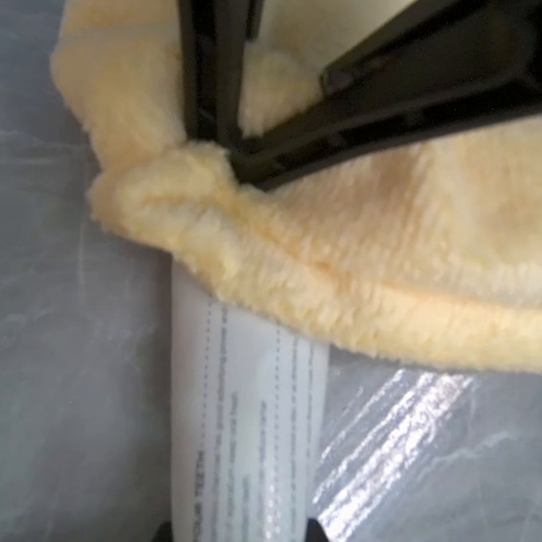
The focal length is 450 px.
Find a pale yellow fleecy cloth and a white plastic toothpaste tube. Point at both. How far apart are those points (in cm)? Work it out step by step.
Pale yellow fleecy cloth: at (487, 248), depth ~ 8.4 cm
White plastic toothpaste tube: at (248, 370), depth ~ 8.7 cm
Difference across the image ~ 5.0 cm
Depth difference = 8.7 - 8.4 = 0.3 cm
Straight-line distance = sqrt(difference across the image**2 + depth difference**2) = sqrt(5.0**2 + 0.3**2) = 5.0 cm
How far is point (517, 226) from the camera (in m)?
0.084
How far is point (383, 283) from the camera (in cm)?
8.9
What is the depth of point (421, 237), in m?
0.084
